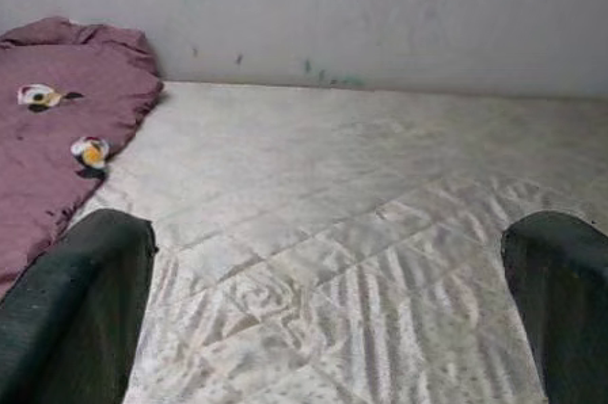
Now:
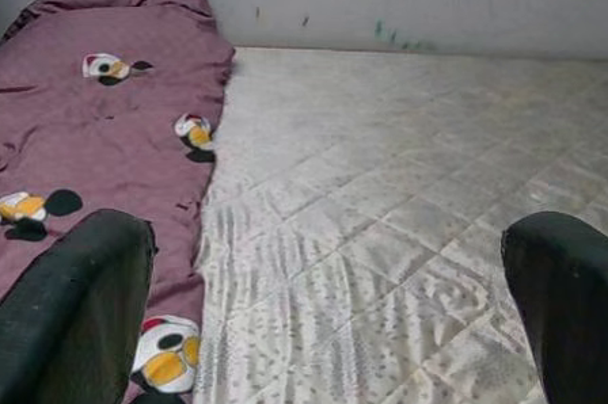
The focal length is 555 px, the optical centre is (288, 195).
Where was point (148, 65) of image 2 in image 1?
[79, 95]
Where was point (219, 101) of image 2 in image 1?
[131, 127]
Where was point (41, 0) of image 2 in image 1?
[0, 38]
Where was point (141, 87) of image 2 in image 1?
[65, 114]
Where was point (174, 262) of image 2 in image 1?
[14, 255]
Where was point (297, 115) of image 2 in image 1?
[199, 141]
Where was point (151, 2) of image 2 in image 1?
[95, 40]
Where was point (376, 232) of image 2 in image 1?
[217, 240]
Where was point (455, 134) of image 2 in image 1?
[339, 160]
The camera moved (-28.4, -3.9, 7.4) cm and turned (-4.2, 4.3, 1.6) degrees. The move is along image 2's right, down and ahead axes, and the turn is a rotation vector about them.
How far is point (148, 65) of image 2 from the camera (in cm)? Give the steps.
In image 1: (79, 95)
Lens distortion: small
With the camera's turn undone = (79, 95) rotated by (4.2, -4.3, -1.6) degrees = (23, 55)
Parallax in x = 23 - 148 = -125 px
Pixels from centre = 23 - 288 = -265 px
Depth = (focal length × move right - pixels from centre × move ahead) / parallax = (555 × (-28.4) - (-265) × 7.4) / (-125) = (-15762 - (-1961)) / (-125) = -13801 / (-125) = 110.4 cm
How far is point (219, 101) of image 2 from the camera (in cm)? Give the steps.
In image 1: (131, 127)
Lens distortion: small
With the camera's turn undone = (131, 127) rotated by (4.2, -4.3, -1.6) degrees = (80, 88)
Parallax in x = 80 - 219 = -139 px
Pixels from centre = 80 - 288 = -208 px
Depth = (focal length × move right - pixels from centre × move ahead) / parallax = (555 × (-28.4) - (-208) × 7.4) / (-139) = (-15762 - (-1539.2)) / (-139) = -14222.8 / (-139) = 102.3 cm
